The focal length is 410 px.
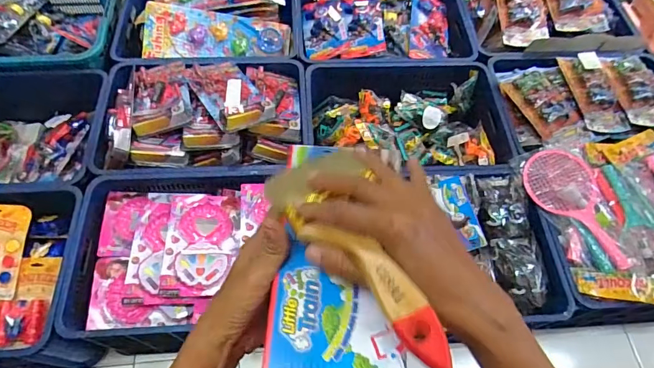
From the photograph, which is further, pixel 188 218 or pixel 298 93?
pixel 298 93

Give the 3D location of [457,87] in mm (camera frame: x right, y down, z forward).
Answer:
(452, -333, 1433)

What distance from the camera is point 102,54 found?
1.319 meters

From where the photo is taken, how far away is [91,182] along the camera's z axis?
1108 mm

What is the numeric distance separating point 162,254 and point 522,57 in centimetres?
134.9

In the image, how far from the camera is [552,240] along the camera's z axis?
1106mm

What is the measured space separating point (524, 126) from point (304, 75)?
725mm

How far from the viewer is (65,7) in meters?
1.570

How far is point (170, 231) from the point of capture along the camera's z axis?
3.520 ft

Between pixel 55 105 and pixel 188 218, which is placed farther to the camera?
pixel 55 105

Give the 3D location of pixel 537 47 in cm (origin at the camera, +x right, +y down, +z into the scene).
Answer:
(76.9, -49.9, 151.1)

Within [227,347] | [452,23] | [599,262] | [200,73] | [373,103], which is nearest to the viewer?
[227,347]

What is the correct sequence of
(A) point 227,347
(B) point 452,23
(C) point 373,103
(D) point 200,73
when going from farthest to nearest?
(B) point 452,23 → (C) point 373,103 → (D) point 200,73 → (A) point 227,347

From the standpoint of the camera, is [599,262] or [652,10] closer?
[599,262]

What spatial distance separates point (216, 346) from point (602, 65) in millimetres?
1555

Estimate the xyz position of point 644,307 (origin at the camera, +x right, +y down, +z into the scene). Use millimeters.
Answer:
(792, 309, 1031)

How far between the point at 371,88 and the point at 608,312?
0.943 meters

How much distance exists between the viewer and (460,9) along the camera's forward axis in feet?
5.258

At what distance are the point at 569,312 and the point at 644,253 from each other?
257mm

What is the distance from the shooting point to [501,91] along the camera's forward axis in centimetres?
137.0

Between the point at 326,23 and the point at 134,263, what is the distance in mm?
979

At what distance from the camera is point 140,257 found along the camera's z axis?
1046mm

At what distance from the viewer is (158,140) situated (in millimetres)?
1139
